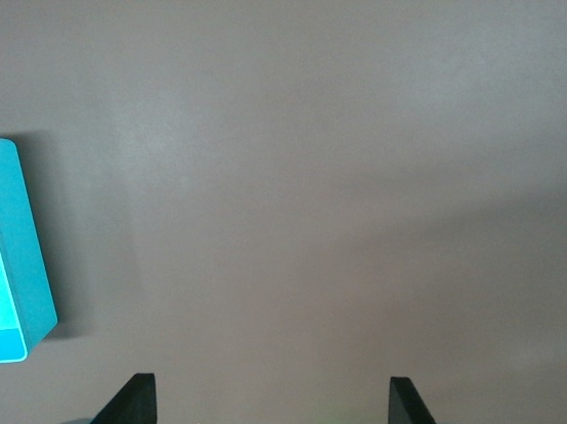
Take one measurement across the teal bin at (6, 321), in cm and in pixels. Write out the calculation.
True span ≈ 31.9 cm
Opposite edges: (12, 143), (12, 361)
Apparent span = 361 − 143 = 218 px
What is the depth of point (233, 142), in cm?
60.1
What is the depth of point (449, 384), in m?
0.716
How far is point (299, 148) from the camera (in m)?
0.607
